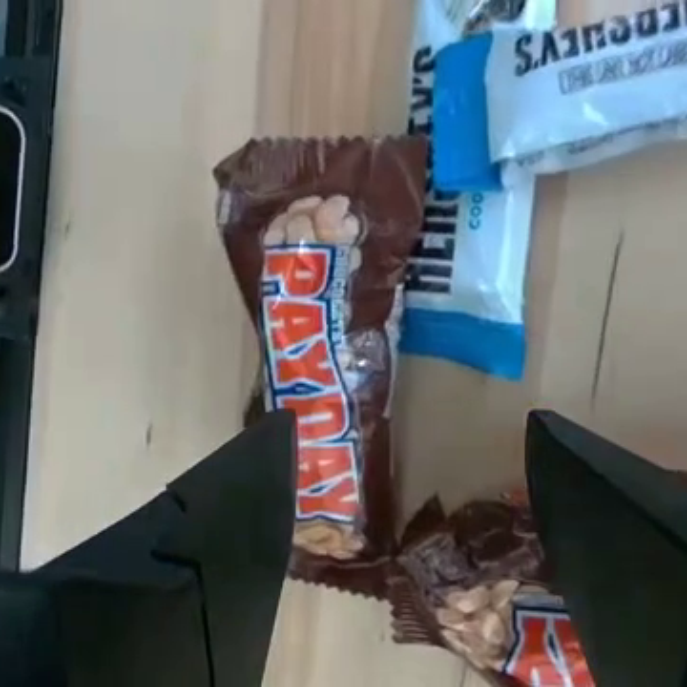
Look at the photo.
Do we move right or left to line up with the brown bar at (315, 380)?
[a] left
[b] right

a

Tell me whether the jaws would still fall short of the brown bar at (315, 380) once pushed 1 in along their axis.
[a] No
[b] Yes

a

